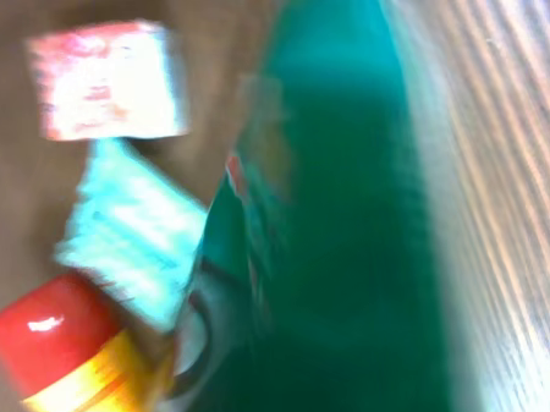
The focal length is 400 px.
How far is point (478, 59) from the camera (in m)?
0.180
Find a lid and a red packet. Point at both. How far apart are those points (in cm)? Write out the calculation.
Lid: pixel (50, 330), depth ≈ 21.2 cm
Red packet: pixel (110, 95), depth ≈ 21.0 cm
Gap in the image plane ≈ 13.0 cm
Depth gap = 21.2 − 21.0 = 0.2 cm
Straight-line distance = √(gap in the image plane² + depth gap²) = √(13.0² + 0.2²) = 13.0 cm
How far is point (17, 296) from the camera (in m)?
0.289
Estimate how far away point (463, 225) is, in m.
0.196
